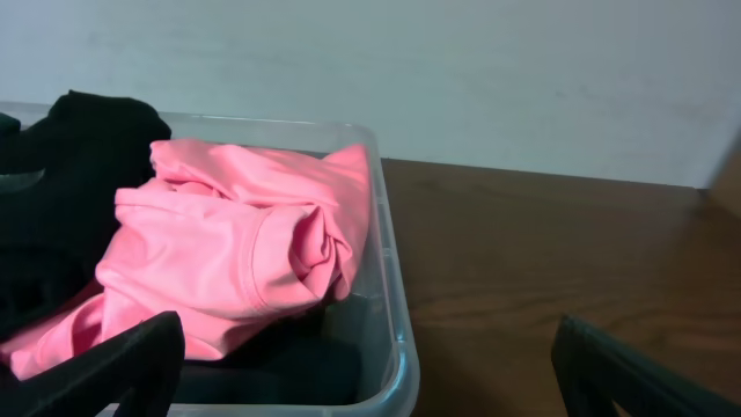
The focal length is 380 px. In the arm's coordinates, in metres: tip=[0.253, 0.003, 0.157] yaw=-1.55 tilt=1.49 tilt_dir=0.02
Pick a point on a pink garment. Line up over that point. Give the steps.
Pink garment: pixel (232, 255)
Going straight down, the gripper lands: below the picture
Gap right in the picture ≈ -0.057 m
Gap up in the picture ≈ 0.065 m
Picture right, in the arm's axes = (cos(yaw), sin(yaw)) = (cos(-1.55), sin(-1.55)) = (0.021, -1.000)
Picture up, in the arm's axes = (-sin(yaw), cos(yaw)) = (1.000, 0.021)
Move = gap right · picture right + gap up · picture up = -0.057 · (0.021, -1.000) + 0.065 · (1.000, 0.021) = (0.064, 0.058) m
New position = tip + move = (0.253, 0.003) + (0.064, 0.058) = (0.317, 0.061) m
Distance to move = √(0.064² + 0.058²) = 0.086 m
Lined up already (within 0.02 m)? 0.086 ≥ 0.02, so no
